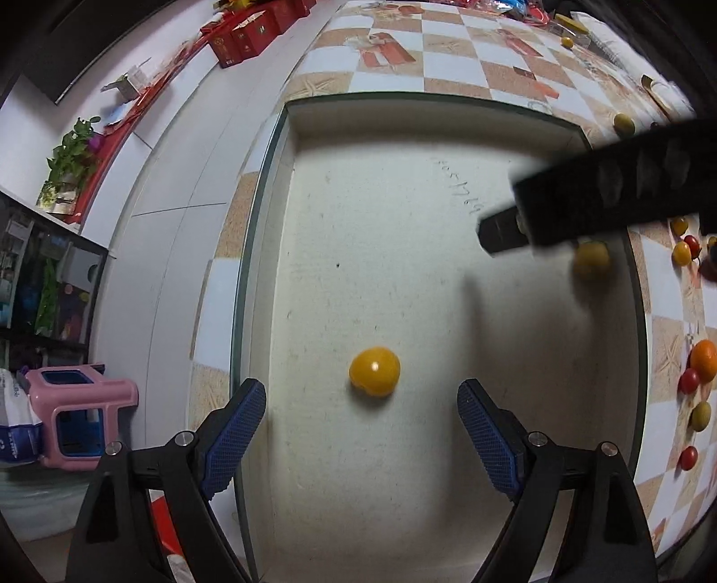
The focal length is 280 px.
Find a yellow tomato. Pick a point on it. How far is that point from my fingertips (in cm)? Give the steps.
Where the fingertips would meet: at (360, 377), depth: about 13.1 cm
Yellow tomato: at (374, 371), depth: about 11.4 cm
Ahead = object depth - fingertip depth = 11.4 - 13.1 = -1.7 cm
Right of the fingertips: about 0.6 cm
Down from the fingertips: about -0.7 cm
Total distance = sqrt(ahead^2 + right^2 + down^2) = sqrt((-1.7)^2 + 0.6^2 + (-0.7)^2) = 1.9 cm
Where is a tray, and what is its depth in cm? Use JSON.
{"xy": [287, 148], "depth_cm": 14.9}
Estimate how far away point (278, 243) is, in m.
0.15
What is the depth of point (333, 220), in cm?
15.0
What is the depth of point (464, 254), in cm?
13.8
